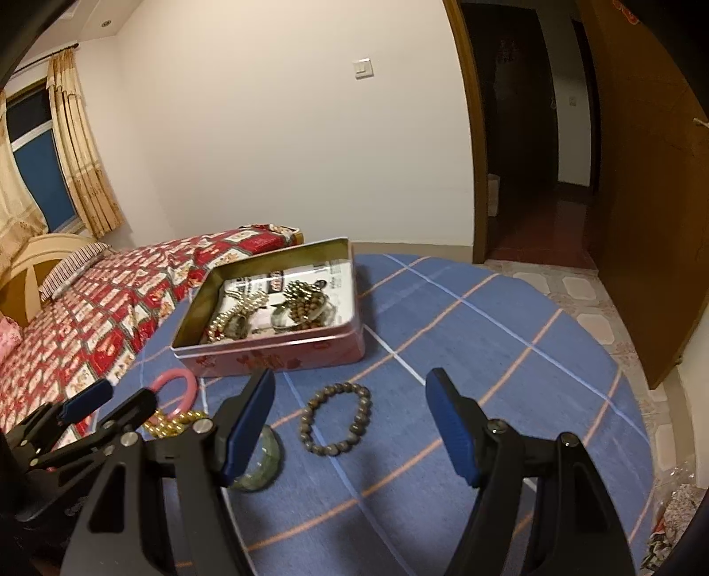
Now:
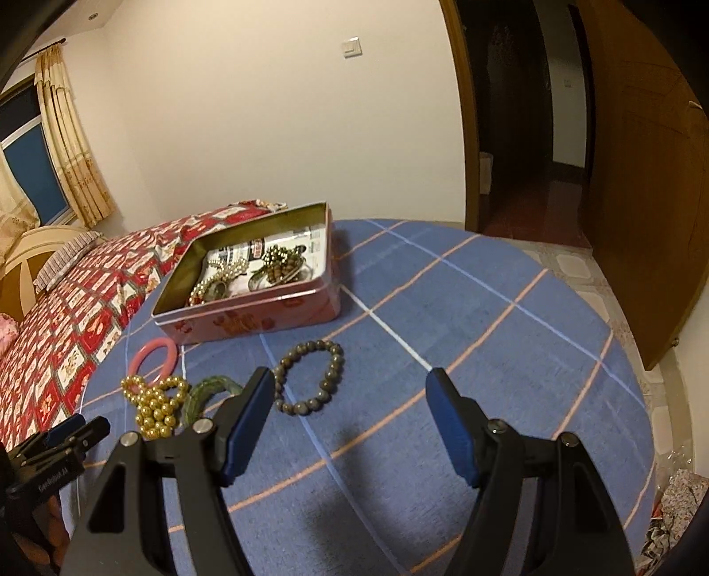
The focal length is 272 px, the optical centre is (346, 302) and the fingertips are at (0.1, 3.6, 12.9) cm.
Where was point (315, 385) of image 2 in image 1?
[344, 427]
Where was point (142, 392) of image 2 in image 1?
[162, 425]
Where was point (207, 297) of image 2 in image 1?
[227, 331]
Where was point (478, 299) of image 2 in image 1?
[498, 342]
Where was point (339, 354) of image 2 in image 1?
[366, 397]
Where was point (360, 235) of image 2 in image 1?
[380, 271]
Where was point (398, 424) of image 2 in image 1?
[424, 465]
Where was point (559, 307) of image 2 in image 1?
[573, 349]
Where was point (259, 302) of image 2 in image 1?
[285, 344]
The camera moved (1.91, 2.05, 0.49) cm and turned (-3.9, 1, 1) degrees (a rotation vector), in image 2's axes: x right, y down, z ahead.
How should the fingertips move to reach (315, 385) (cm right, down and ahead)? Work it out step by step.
In image 1: (344, 427)
Lens distortion: small
Corrected for the turn = (344, 427) rotated by (3.9, -1, -1) degrees = (341, 405)
Disparity in x = 341 - 315 = 26 px
Pixels from centre = 341 - 346 = -5 px
Depth = (focal length × move right - pixels from centre × move ahead) / disparity = (272 × 1.91 - (-5) × 0.49) / 26 = (519.52 - (-2.45)) / 26 = 521.97 / 26 = 20.1 cm
Right of the camera ≈ -2.3 cm
Down from the camera ≈ 6.3 cm
Offset = (right, down, depth) - fingertips = (-2.3, 6.3, 20.1) - (0.1, 3.6, 12.9) = (-2.4, 2.7, 7.2) cm
Is that point where the fingertips would close? no
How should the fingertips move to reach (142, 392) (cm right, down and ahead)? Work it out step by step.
In image 1: (162, 425)
Lens distortion: too large to triangulate
Depth by eye ≈ 19.3 cm
Right of the camera ≈ -19.2 cm
Down from the camera ≈ 8.5 cm
Offset = (right, down, depth) - fingertips = (-19.2, 8.5, 19.3) - (0.1, 3.6, 12.9) = (-19.3, 4.9, 6.4) cm
Is that point where the fingertips would close? no
